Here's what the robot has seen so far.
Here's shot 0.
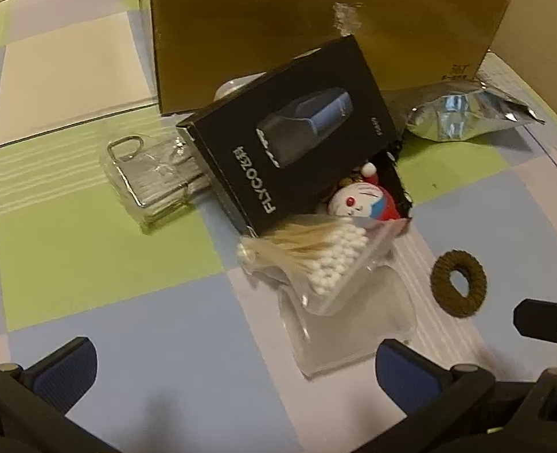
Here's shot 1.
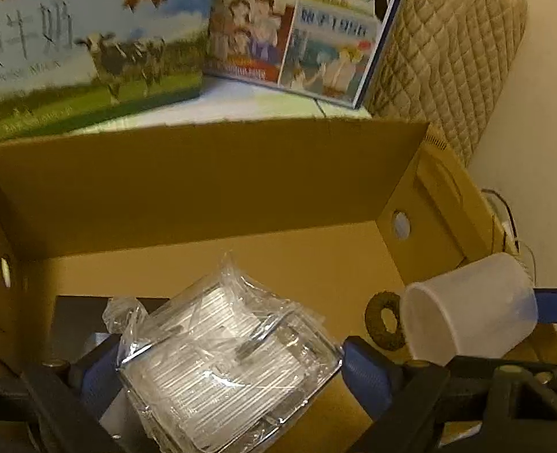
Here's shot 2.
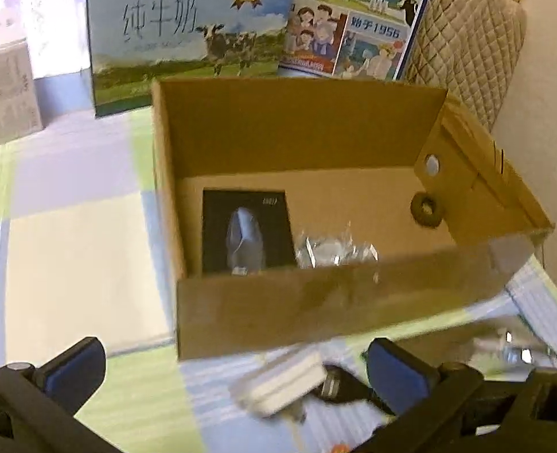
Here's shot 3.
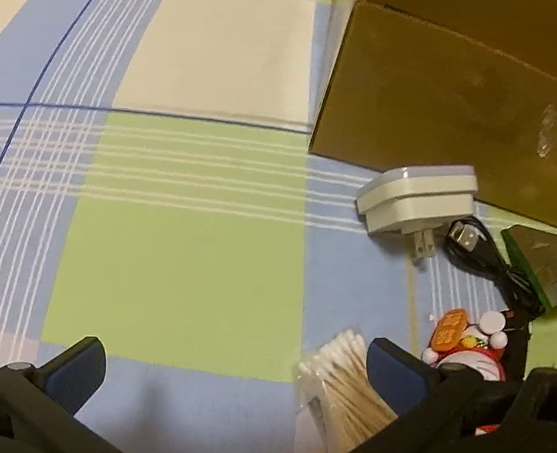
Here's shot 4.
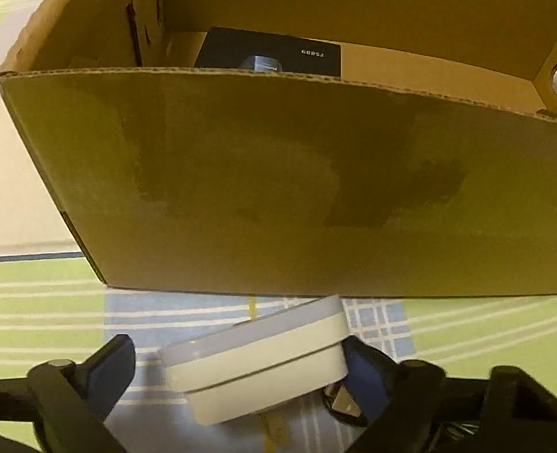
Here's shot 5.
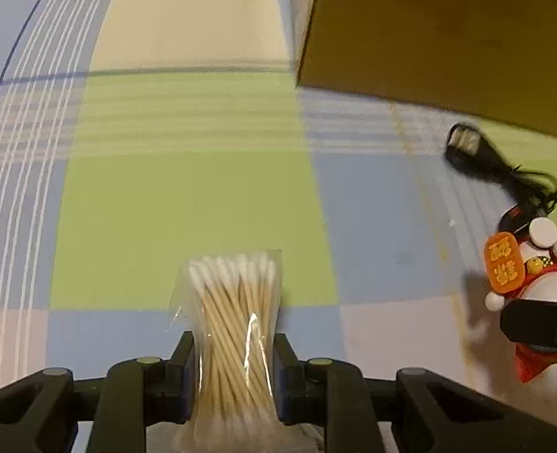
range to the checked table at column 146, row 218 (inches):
8.8
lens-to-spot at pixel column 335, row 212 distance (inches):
9.5
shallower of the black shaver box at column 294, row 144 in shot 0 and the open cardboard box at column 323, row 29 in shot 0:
black shaver box
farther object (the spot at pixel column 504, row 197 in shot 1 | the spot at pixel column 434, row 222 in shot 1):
spot at pixel column 504, row 197 in shot 1
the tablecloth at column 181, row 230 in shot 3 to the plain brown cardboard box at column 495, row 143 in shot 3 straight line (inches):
8.1
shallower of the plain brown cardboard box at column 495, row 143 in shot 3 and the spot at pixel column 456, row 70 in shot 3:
spot at pixel column 456, row 70 in shot 3
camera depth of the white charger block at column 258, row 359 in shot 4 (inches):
4.8
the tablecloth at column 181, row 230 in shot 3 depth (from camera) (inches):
10.0
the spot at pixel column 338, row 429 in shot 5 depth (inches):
2.8
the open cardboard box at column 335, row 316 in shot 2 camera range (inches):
12.8
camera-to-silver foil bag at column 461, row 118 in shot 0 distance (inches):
13.6
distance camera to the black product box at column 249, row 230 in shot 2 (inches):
14.6
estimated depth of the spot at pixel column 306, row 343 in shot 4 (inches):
4.9
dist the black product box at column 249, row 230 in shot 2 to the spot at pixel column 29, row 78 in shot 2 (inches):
12.4
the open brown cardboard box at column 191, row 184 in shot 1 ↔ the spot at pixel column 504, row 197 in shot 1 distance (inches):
32.0
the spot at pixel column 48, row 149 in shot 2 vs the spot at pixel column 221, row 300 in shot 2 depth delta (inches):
7.6
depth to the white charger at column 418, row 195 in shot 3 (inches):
8.9
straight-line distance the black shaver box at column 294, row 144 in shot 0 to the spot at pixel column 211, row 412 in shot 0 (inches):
6.4
